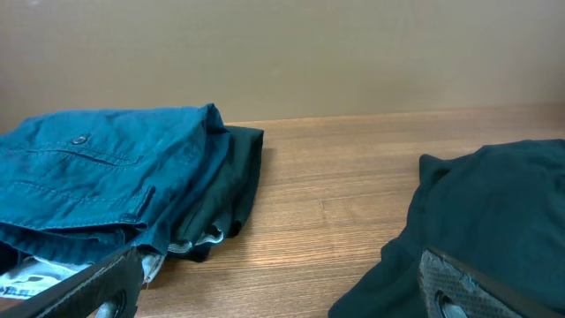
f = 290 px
Measured against the claw, the teal-blue garment at column 107, row 170 lies left.
Compared with the jaws, the dark fabric at column 213, row 221 is off to the left.
The approach depth from the fingertips to the dark fabric at column 213, row 221 is about 15.7 centimetres.
